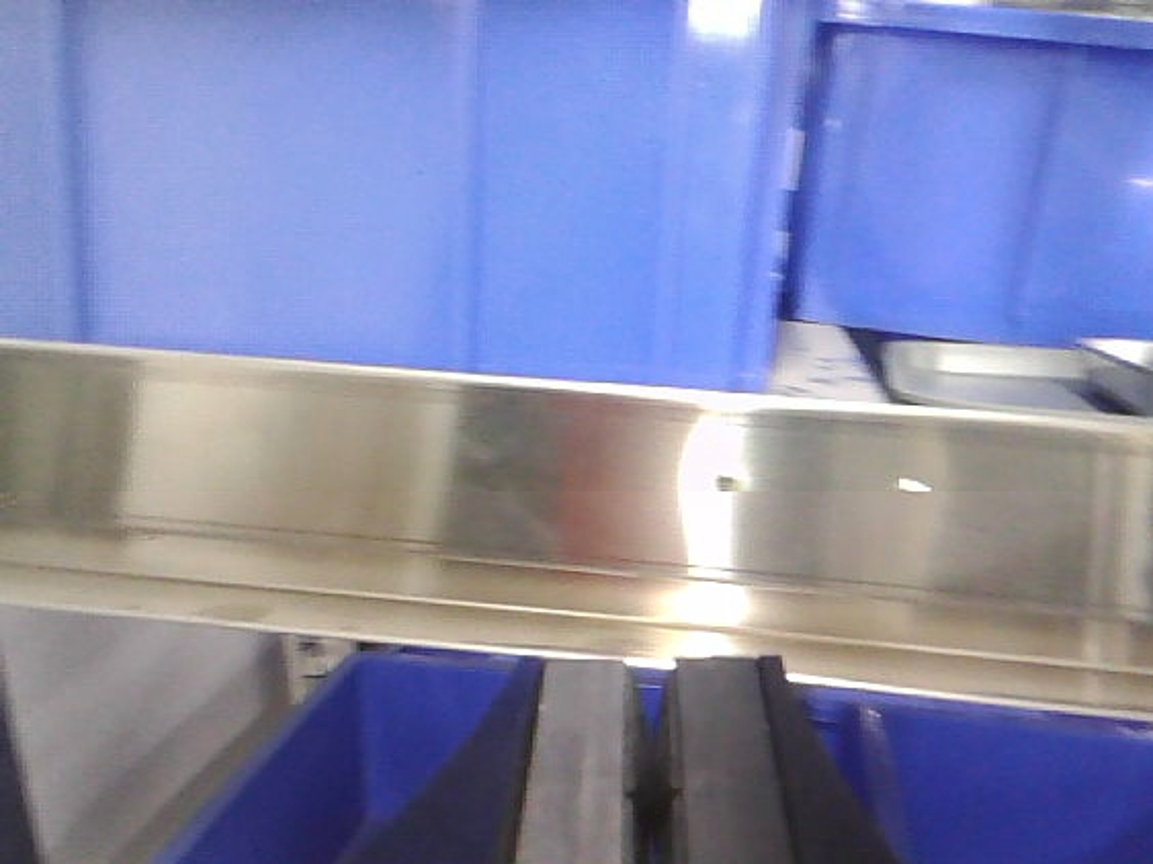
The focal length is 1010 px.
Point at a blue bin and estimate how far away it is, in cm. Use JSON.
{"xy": [1072, 838], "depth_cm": 88.7}
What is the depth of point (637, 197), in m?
0.341
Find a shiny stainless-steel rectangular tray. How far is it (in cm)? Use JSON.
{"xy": [930, 373], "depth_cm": 48.6}
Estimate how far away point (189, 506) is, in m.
0.357
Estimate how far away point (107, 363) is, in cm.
34.5
